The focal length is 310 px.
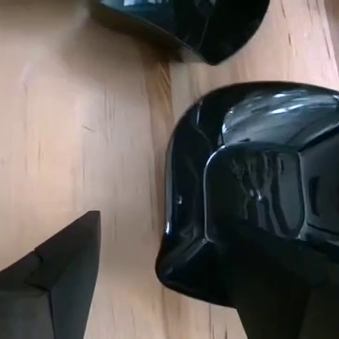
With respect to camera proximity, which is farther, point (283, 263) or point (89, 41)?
point (89, 41)

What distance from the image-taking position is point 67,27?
13.7 cm

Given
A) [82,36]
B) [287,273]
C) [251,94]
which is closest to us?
[287,273]

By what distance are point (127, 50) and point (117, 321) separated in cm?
11.7

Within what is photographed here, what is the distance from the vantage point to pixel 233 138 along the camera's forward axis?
0.377 feet

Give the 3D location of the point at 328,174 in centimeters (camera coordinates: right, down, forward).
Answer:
(6.0, 0.2, 12.3)

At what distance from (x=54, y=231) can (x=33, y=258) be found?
5.4cm

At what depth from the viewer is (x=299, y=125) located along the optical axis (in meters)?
0.120

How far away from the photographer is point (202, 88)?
14.6cm

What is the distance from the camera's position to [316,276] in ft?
0.212

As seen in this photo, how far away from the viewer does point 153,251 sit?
12.5cm

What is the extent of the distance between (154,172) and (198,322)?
63 mm

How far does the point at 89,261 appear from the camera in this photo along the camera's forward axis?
3.35 inches

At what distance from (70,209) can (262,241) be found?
7.5 centimetres

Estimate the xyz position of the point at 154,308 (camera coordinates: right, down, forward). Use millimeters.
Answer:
(-6, 55, 121)

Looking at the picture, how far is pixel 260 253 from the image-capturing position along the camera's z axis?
0.255ft

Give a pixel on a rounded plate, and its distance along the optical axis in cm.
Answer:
(297, 123), 12.0 cm

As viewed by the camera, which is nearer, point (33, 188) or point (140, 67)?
point (33, 188)
